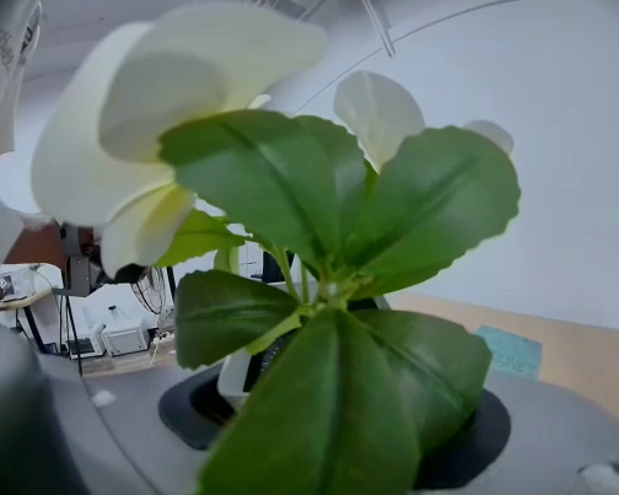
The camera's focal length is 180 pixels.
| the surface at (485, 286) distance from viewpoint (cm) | 51 |
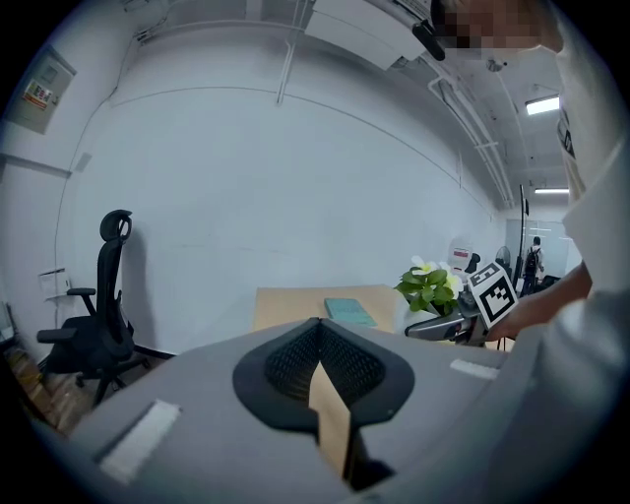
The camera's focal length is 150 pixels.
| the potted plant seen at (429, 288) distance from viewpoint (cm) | 21 |
